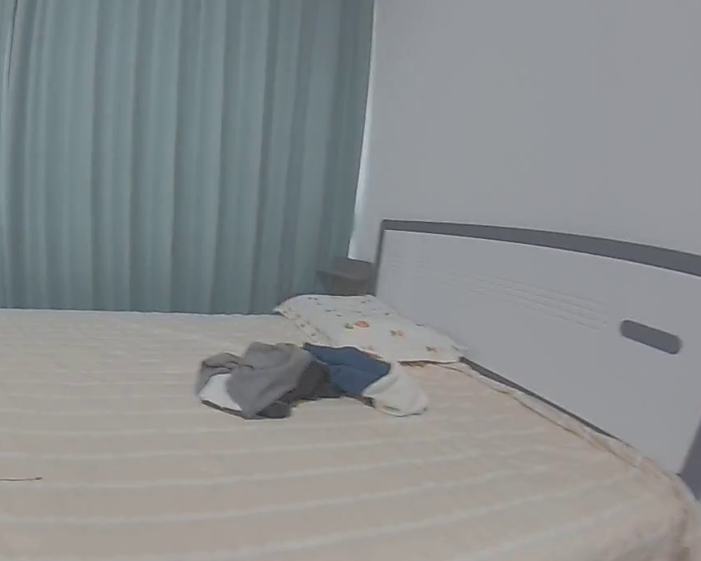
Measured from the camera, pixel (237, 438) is 66.8 centimeters away.
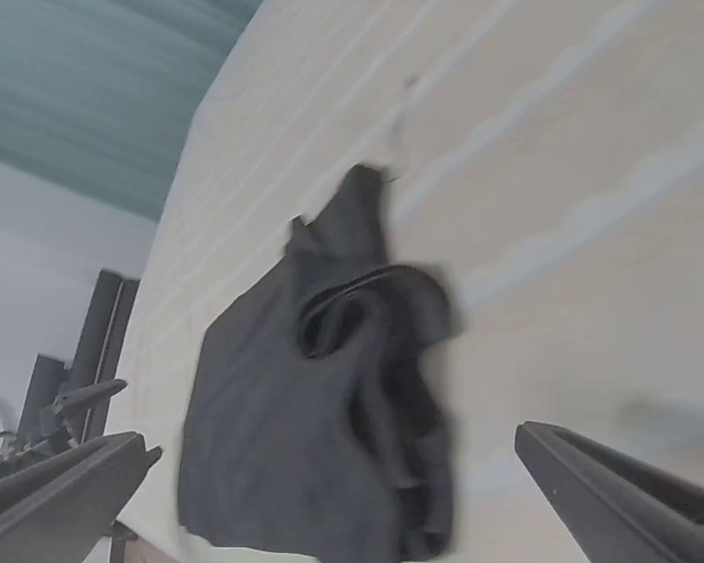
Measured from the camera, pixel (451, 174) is 21.4 centimeters away.
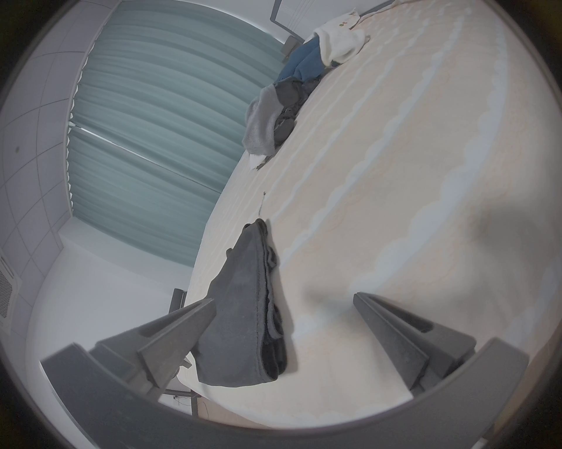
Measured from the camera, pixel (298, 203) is 18.4 centimeters away.
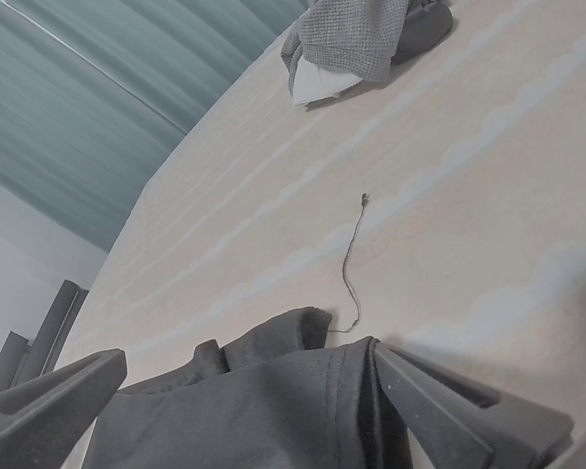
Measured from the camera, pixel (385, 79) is 20.2 centimeters away.
